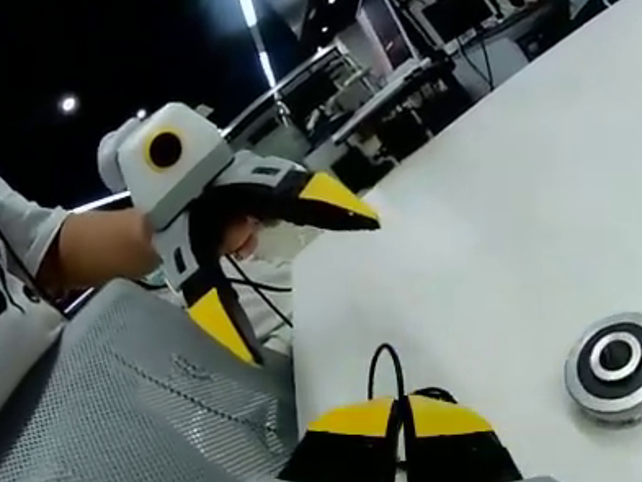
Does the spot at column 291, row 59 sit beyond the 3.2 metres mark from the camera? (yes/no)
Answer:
yes
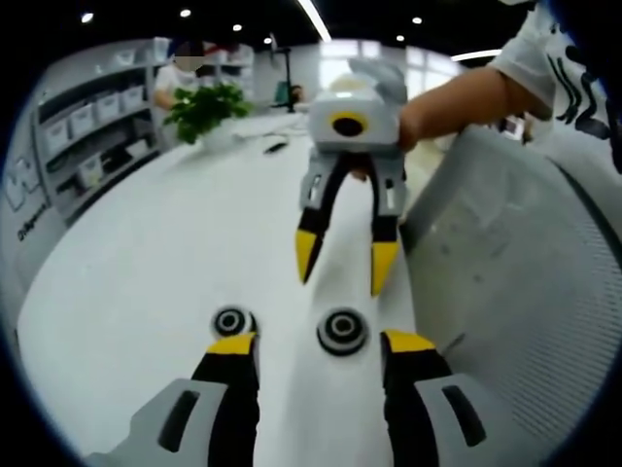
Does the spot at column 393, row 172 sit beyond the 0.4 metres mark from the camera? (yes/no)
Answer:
no
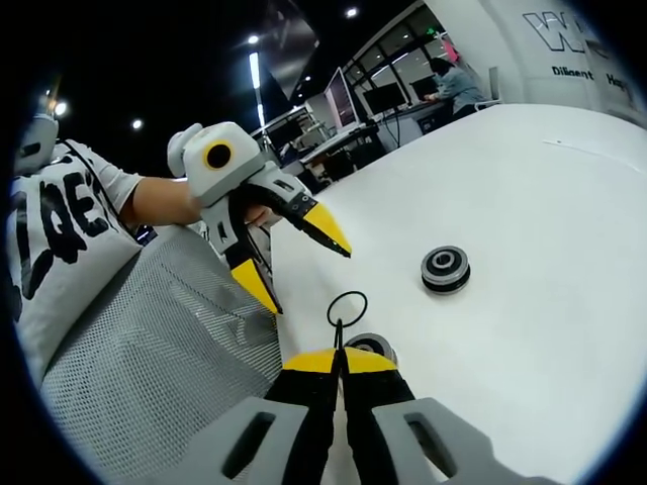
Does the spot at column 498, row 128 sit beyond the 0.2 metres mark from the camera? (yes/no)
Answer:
yes
